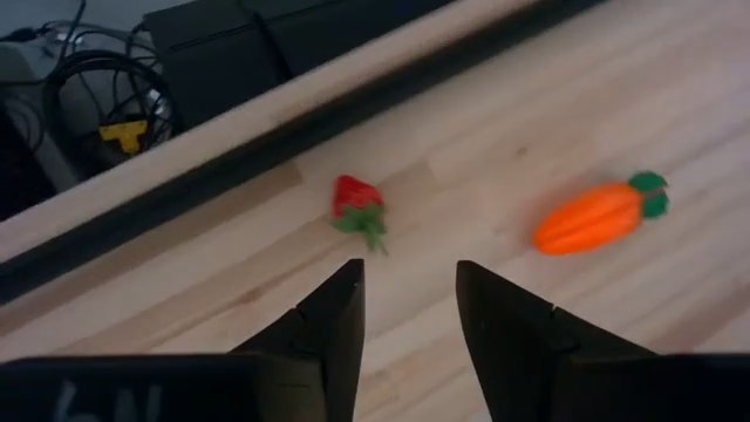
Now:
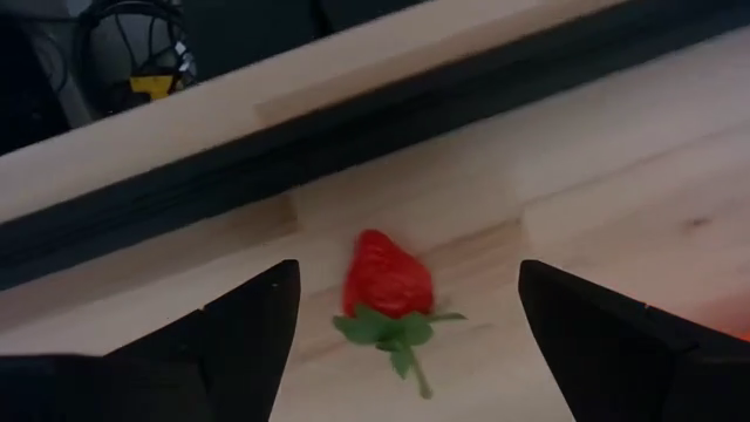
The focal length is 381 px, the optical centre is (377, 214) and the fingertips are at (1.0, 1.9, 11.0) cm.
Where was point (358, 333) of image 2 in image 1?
[345, 225]
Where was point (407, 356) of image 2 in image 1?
[373, 236]
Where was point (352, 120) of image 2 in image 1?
[327, 114]
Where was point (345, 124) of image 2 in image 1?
[323, 117]
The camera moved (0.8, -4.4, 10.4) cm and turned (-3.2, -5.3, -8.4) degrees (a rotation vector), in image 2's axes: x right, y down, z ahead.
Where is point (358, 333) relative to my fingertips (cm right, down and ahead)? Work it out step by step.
In image 1: (345, 225)
Lens distortion: small
With the camera's turn undone = (345, 225) rotated by (3.2, 5.3, 8.4) degrees = (380, 202)
Disparity in y = 202 - 333 = -131 px
Pixels from centre = 202 - 214 = -12 px
Depth = (focal length * move down - pixels from centre * move ahead) / disparity = (381 * (-4.4) - (-12) * 10.4) / (-131) = (-1676.4 - (-124.8)) / (-131) = -1551.6 / (-131) = 11.8 cm
Right of the camera = (x - centre x) * depth / focal length = (358 - 377) * 11.8 / 381 = -0.6 cm
Down from the camera = (y - centre y) * depth / focal length = (333 - 214) * 11.8 / 381 = 3.7 cm
From the fingertips = (right, down, depth) - fingertips = (-0.6, 3.7, 11.8) - (1.0, 1.9, 11.0) = (-1.6, 1.8, 0.8) cm
Between the fingers? no
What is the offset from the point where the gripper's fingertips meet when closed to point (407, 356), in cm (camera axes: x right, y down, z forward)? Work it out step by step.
In image 1: (373, 236)
Lens distortion: small
With the camera's turn undone = (373, 236) rotated by (3.2, 5.3, 8.4) degrees = (407, 217)
Disparity in y = 217 - 356 = -139 px
Pixels from centre = 217 - 214 = 3 px
Depth = (focal length * move down - pixels from centre * move ahead) / disparity = (381 * (-4.4) - 3 * 10.4) / (-139) = (-1676.4 - 31.2) / (-139) = -1707.6 / (-139) = 12.3 cm
Right of the camera = (x - centre x) * depth / focal length = (407 - 377) * 12.3 / 381 = 1.0 cm
Down from the camera = (y - centre y) * depth / focal length = (356 - 214) * 12.3 / 381 = 4.6 cm
From the fingertips = (right, down, depth) - fingertips = (1.0, 4.6, 12.3) - (1.0, 1.9, 11.0) = (0.0, 2.7, 1.3) cm
Between the fingers? no
